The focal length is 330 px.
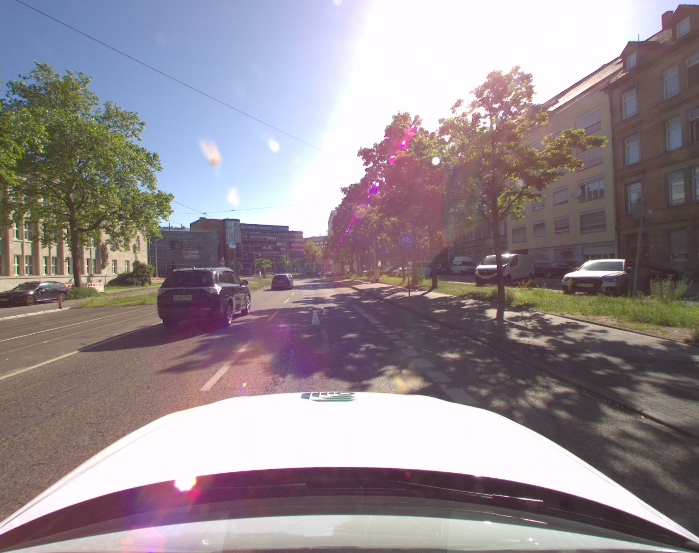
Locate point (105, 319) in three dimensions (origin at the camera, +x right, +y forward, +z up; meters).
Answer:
(-9.21, 11.74, -1.59)

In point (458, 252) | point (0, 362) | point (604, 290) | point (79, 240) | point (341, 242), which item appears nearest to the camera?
point (0, 362)

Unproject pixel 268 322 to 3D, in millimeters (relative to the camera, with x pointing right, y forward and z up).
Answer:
(-2555, 10141, -1403)

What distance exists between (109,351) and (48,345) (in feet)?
7.69

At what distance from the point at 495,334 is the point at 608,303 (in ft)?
16.2

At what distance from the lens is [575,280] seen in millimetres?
13534

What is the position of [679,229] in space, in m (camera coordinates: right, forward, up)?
(21.54, 23.54, 3.10)

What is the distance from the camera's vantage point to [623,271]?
44.6 ft

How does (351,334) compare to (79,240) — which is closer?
(351,334)

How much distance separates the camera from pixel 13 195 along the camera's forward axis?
1004 inches

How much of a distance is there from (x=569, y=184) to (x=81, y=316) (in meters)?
37.8

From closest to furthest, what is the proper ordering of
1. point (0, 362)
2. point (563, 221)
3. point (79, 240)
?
1. point (0, 362)
2. point (79, 240)
3. point (563, 221)

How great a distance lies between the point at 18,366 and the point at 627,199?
34812 millimetres

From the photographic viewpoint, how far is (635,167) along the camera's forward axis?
25.8 meters

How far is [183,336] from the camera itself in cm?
795

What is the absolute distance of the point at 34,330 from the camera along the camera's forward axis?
9.61 metres

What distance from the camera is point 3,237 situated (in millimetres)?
28184

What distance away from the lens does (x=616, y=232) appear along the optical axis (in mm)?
27530

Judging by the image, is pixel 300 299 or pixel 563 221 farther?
pixel 563 221

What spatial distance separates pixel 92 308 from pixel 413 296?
1625cm

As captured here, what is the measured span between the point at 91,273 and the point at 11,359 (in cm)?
4336

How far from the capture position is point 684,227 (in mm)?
23230

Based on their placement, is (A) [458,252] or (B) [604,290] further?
(A) [458,252]
